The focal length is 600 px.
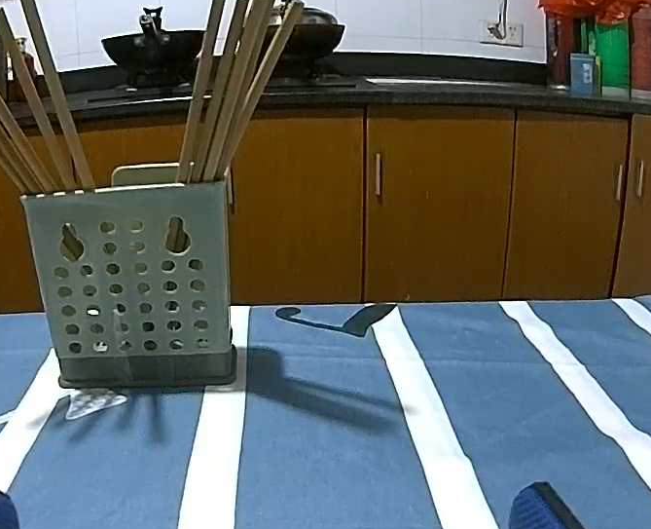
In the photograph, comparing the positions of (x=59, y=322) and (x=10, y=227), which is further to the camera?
(x=10, y=227)

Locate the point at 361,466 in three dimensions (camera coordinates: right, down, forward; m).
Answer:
(0.022, 0.113, 0.325)

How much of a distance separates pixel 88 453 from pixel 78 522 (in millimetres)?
63

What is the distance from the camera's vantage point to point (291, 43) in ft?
5.269

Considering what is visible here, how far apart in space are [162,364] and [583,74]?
6.103 ft

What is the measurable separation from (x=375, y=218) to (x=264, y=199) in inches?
11.76

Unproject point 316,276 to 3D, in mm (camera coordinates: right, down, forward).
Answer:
(-24, 32, 1633)

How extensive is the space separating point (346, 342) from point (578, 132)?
1.381 meters

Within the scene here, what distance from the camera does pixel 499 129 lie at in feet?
5.086

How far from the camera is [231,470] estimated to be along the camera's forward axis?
31.7 cm

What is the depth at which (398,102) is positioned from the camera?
150.2 centimetres

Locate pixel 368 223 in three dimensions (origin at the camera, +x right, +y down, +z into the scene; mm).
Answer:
(115, -110, 1600)

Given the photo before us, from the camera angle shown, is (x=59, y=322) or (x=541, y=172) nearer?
(x=59, y=322)

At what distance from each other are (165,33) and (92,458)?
1.448 meters

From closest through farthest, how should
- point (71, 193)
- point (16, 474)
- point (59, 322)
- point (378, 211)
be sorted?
point (16, 474), point (71, 193), point (59, 322), point (378, 211)

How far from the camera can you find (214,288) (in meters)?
0.385

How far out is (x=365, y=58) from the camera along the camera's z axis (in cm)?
199.5

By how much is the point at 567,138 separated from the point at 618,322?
120.6cm

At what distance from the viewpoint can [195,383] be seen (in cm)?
40.5

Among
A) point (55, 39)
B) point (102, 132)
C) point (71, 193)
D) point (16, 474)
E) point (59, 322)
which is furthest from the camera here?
point (55, 39)

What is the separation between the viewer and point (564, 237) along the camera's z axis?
167.2 centimetres

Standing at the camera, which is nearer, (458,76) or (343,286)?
(343,286)

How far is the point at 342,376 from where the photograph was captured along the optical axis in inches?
16.63
